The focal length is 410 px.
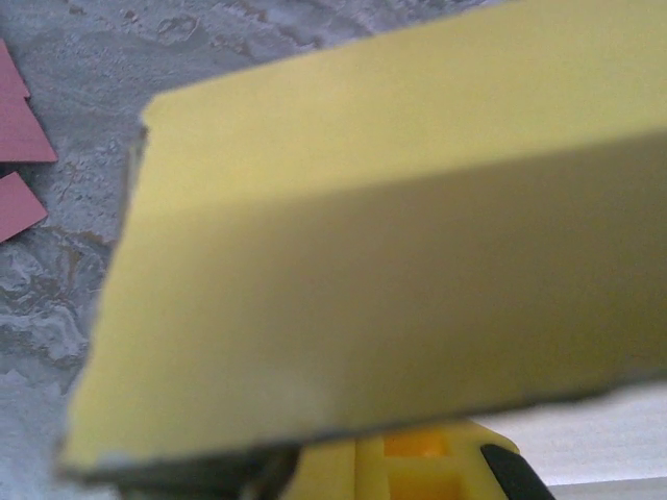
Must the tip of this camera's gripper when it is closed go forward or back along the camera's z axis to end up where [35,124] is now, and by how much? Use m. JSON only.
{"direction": "forward", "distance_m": 0.105}

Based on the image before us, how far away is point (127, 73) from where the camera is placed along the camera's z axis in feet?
0.653

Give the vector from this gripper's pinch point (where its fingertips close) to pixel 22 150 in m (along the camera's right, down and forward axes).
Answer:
(-0.146, -0.081, 0.092)

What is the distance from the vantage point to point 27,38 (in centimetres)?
21.7

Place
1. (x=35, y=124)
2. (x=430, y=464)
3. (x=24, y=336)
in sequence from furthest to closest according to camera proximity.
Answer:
(x=35, y=124)
(x=24, y=336)
(x=430, y=464)

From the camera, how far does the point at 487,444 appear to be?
0.063 meters

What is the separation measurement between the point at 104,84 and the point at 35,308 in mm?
111

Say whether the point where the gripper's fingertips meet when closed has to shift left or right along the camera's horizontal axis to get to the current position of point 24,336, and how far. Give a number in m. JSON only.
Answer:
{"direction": "left", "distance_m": 0.138}

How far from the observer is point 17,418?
16.8 centimetres

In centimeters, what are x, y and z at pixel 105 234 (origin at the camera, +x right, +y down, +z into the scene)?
(-10.3, -0.7, 18.0)

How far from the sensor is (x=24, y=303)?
0.591ft

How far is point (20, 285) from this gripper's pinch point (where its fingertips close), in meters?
0.172

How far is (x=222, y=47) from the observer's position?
192 millimetres

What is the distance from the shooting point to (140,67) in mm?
198

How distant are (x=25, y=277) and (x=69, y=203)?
0.038 metres

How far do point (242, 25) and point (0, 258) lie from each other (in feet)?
0.516

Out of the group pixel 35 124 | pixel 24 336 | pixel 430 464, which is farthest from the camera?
pixel 35 124

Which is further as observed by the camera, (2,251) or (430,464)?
(2,251)

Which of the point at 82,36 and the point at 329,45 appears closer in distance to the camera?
the point at 329,45

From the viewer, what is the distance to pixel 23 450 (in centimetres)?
16.4

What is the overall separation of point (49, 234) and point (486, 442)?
7.95 inches

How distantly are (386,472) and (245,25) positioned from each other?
0.654 ft

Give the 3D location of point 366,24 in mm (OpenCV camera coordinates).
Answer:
(12, -100, 180)

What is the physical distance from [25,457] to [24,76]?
18.5 cm

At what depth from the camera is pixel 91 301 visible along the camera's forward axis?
0.174 meters

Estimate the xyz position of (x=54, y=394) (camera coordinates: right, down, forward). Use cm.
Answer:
(-11.8, 6.0, 16.8)

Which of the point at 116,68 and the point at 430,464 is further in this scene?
the point at 116,68
